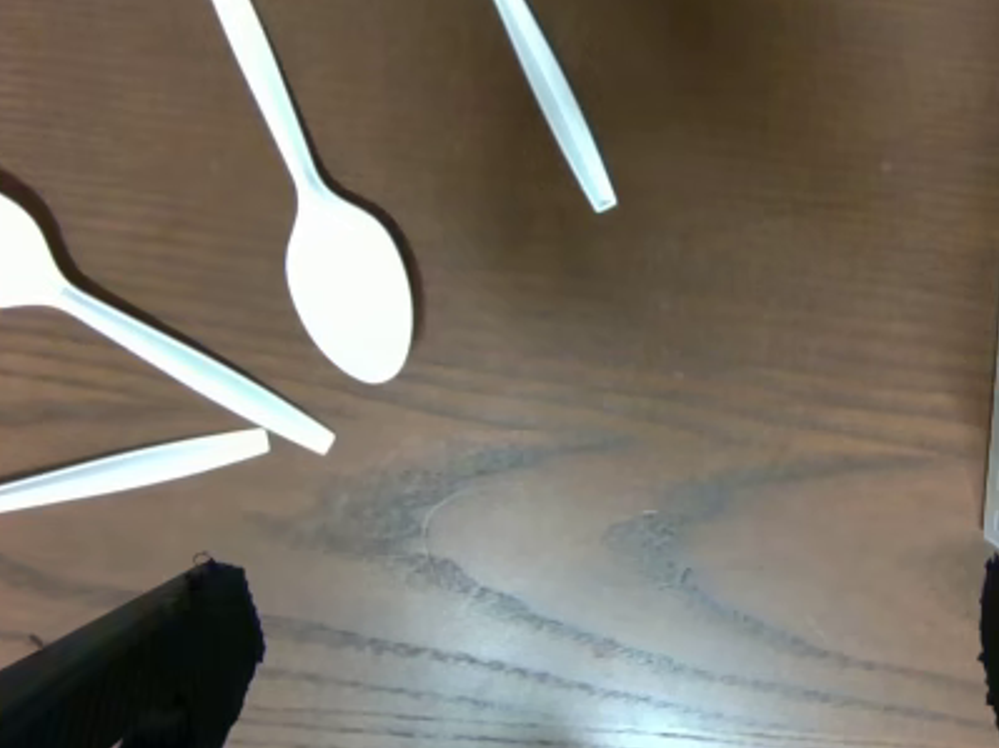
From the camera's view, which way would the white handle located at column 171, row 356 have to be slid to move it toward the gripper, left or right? right
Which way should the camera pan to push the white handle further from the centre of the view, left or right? right
